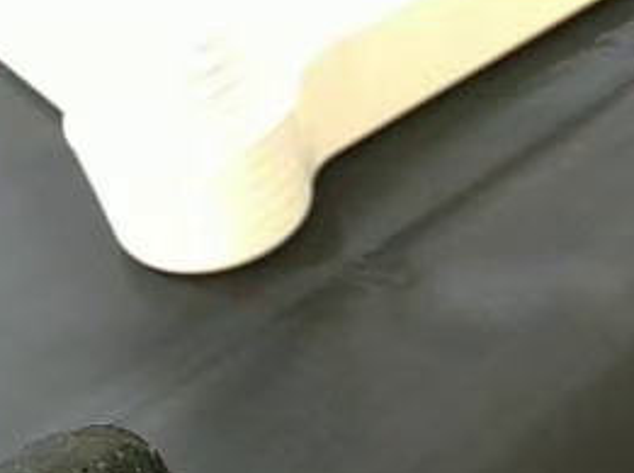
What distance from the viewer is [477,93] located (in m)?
0.274

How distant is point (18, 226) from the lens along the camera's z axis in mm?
257

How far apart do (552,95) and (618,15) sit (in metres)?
0.045

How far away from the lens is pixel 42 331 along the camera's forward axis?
22.6 cm

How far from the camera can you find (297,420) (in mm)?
199

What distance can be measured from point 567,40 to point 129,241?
0.139 metres

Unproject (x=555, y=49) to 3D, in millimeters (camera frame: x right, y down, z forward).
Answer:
(68, -53, 285)

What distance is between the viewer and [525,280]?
22.1cm

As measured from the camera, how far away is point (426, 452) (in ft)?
0.621

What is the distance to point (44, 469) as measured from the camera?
0.276ft

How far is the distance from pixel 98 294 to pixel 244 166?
0.046 meters

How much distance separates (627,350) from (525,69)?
102 mm

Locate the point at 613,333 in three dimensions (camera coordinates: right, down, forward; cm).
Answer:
(6.5, 2.1, 21.0)

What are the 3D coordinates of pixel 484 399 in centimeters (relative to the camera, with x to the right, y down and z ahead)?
(3.4, 3.3, 19.9)

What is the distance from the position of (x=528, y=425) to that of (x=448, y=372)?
2.0 cm

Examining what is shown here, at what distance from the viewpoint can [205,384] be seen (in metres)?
0.209

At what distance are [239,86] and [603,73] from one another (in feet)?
0.359

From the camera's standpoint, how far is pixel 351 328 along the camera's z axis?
8.50 inches
